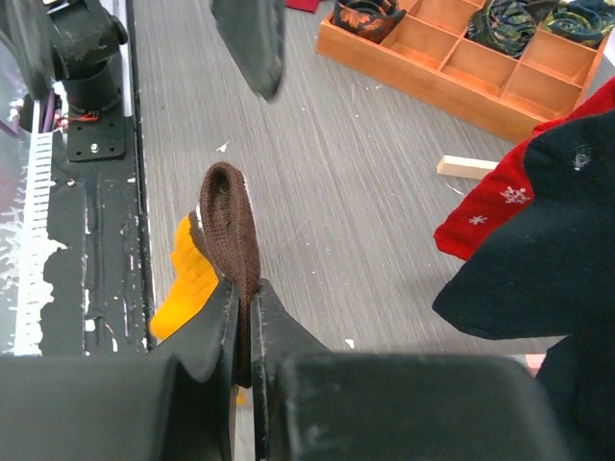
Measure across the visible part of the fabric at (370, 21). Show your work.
Physical size: about 9.0 cm
Opposite edges: (332, 21), (400, 21)
Size in pixels = 400 - 332 = 68 px
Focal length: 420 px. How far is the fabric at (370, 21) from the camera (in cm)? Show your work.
Distance from the camera = focal length * physical size / size in pixels = 420 * 9.0 / 68 = 55.6 cm
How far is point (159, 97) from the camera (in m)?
0.569
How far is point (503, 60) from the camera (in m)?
0.557
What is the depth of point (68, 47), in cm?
42.8
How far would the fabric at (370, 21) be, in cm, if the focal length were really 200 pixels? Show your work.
Distance from the camera = focal length * physical size / size in pixels = 200 * 9.0 / 68 = 26.5 cm
